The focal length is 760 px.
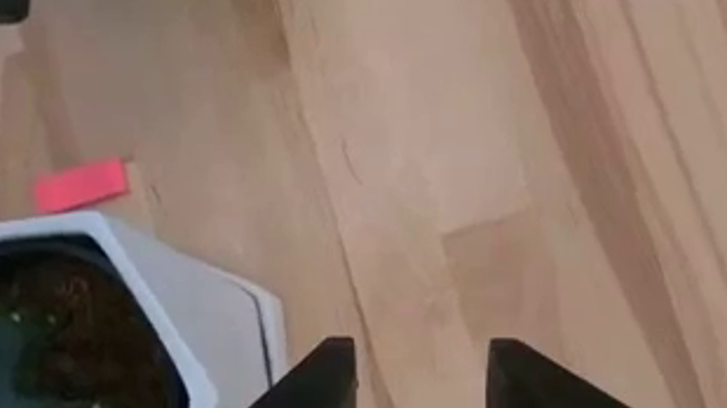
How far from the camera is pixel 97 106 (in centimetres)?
40.1

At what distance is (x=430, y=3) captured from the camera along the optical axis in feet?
1.239

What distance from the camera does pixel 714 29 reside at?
1.162 ft

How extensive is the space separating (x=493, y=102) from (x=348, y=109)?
71 mm

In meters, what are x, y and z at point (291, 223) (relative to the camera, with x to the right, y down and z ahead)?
(-0.035, 0.010, 0.377)

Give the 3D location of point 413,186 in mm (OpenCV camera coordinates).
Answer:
(24, -8, 369)

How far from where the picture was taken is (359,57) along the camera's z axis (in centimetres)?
38.1

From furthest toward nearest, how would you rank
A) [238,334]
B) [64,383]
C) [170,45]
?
[170,45] → [238,334] → [64,383]

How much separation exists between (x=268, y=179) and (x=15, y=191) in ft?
0.459

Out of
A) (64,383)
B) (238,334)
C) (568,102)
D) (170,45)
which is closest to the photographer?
(64,383)

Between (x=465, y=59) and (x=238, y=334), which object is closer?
(x=238, y=334)

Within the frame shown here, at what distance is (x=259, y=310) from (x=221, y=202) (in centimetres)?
6.4

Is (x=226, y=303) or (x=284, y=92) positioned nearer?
(x=226, y=303)

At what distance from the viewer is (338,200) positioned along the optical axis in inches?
14.75

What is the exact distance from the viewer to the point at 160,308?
9.43 inches

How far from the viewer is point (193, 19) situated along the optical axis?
397mm

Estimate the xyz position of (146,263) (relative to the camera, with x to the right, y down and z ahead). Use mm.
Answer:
(-73, 20, 256)

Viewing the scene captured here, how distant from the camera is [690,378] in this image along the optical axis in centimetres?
34.0

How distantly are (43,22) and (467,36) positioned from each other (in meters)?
0.227

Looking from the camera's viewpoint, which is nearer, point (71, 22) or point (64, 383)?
point (64, 383)

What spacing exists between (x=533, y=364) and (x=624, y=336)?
0.274m

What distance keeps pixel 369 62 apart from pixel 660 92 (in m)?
0.138

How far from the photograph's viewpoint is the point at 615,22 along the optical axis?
0.362m
